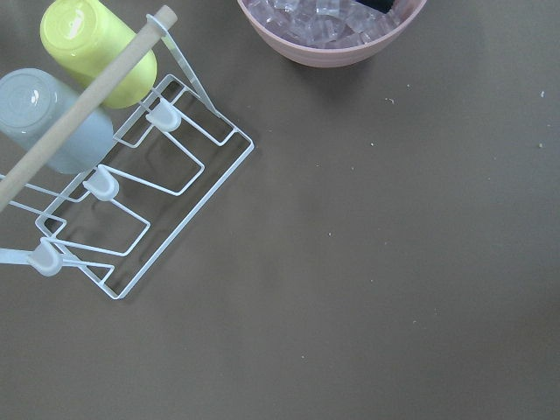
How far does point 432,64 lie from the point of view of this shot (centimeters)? About 47.3 cm.
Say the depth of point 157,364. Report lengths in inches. About 17.4 in.
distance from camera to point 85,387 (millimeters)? About 443 mm.
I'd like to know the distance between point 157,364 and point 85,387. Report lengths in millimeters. About 83 mm.
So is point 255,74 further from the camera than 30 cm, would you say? Yes.
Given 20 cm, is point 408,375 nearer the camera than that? No.
